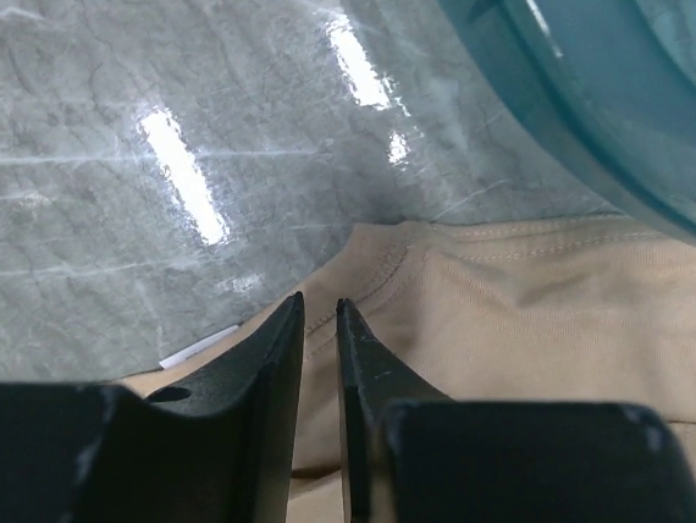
The depth at pixel <290, 227> is 0.157 meters.
In camera coordinates, pixel <291, 216> has a depth of 0.156 meters.
The camera is separated from pixel <432, 106> by 0.148 meters.
From the look of it, pixel <230, 510> is 0.065 meters from the camera.
distance from pixel <432, 106> to pixel <230, 510> is roughly 0.124 meters
The camera sees pixel <136, 80> at a depth of 0.145 meters.
In camera coordinates, pixel <355, 179> has a depth of 0.153 meters.
The 3D distance between pixel <291, 216> and pixel <535, 243> comes to 0.080 meters.
